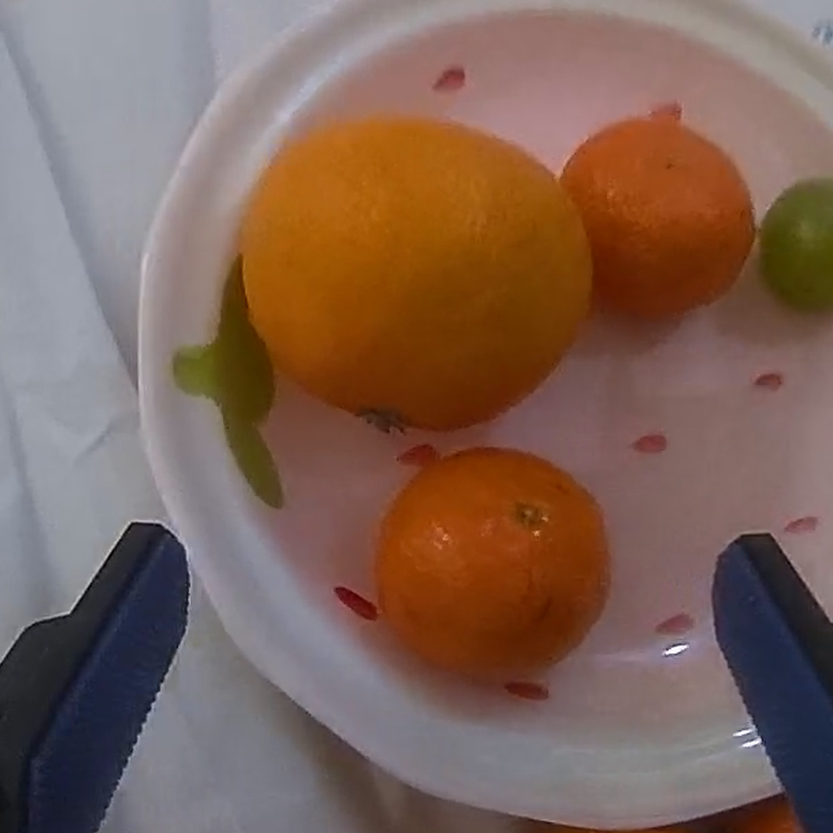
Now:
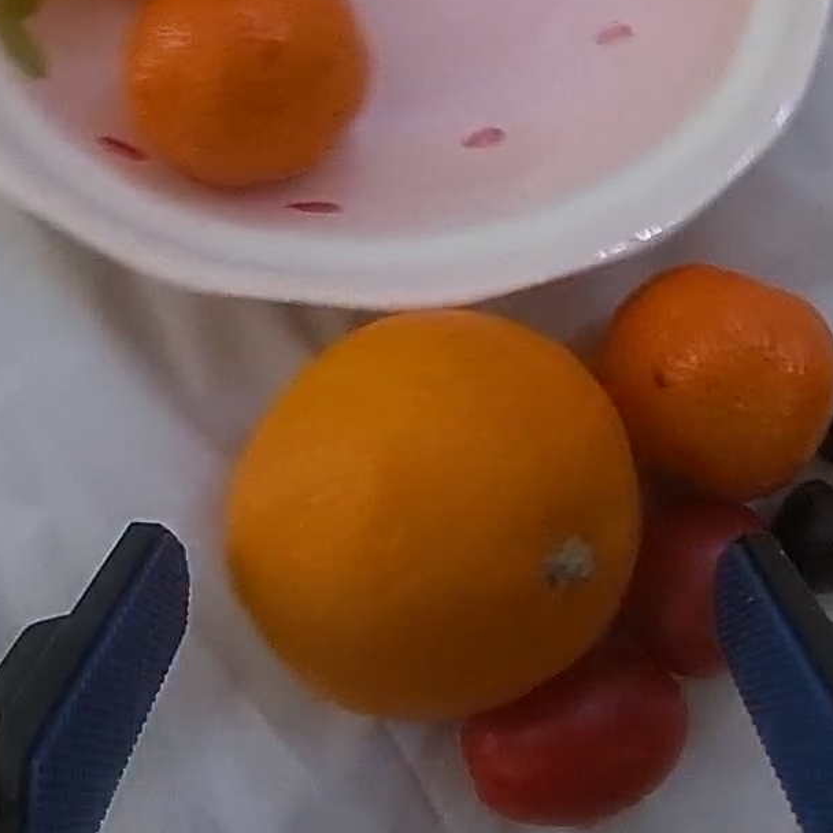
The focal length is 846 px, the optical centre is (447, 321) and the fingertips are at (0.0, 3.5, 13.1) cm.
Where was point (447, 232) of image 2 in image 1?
[634, 734]
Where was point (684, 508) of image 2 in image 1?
out of view
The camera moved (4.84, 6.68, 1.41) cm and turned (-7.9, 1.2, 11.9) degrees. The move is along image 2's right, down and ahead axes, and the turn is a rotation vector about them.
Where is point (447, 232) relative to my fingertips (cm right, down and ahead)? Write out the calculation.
In image 1: (634, 734)
Lens distortion: too large to triangulate
Depth by eye ≈ 14.1 cm
Right of the camera = (x − centre x) × depth / focal length = (447 − 447) × 14.1 / 846 = 0.0 cm
Down from the camera = (y − centre y) × depth / focal length = (232 − 321) × 14.1 / 846 = -1.5 cm
Offset = (right, down, depth) − fingertips = (0.0, -1.5, 14.1) − (0.0, 3.5, 13.1) = (0.0, -5.0, 1.0) cm
Would the fingertips close on that exact spot? no
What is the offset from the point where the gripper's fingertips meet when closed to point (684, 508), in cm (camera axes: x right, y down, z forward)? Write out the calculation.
In image 1: out of view, so can't triangulate
Depth by eye ≈ 13.8 cm
Right of the camera ≈ 4.0 cm
Down from the camera ≈ 3.2 cm
Offset = (right, down, depth) − fingertips = (4.0, 3.2, 13.8) − (0.0, 3.5, 13.1) = (4.0, -0.3, 0.7) cm
Would the fingertips close on that exact spot? maybe
